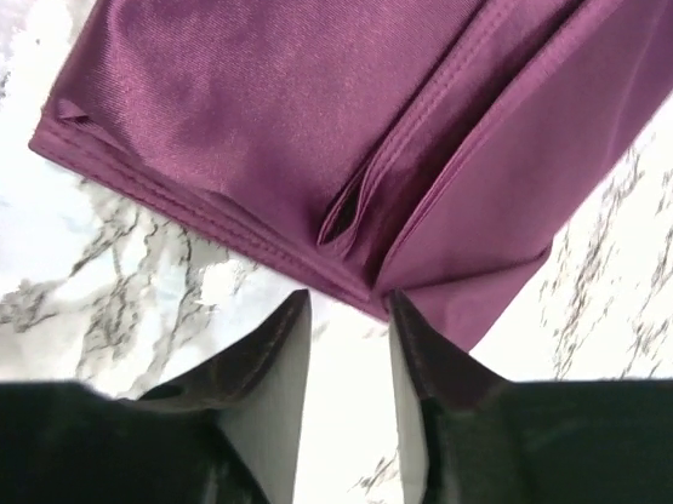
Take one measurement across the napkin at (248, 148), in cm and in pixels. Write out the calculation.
Physical span ≈ 20.9 cm
Edge pixels: (32, 148), (626, 148)
Span in the image = 626 − 32 = 594 px
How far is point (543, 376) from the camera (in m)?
0.24
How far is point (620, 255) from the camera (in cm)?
22.6
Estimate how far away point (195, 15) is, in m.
0.13
